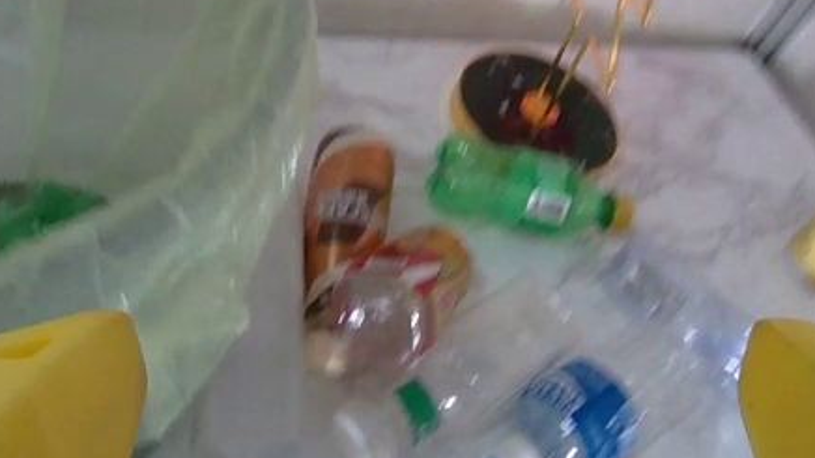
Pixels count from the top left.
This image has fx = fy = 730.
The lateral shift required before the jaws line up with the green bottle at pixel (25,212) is 24.4cm to the left.
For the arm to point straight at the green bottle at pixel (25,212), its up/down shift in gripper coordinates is 17.9cm down.
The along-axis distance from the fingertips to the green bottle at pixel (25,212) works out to 27.0cm.
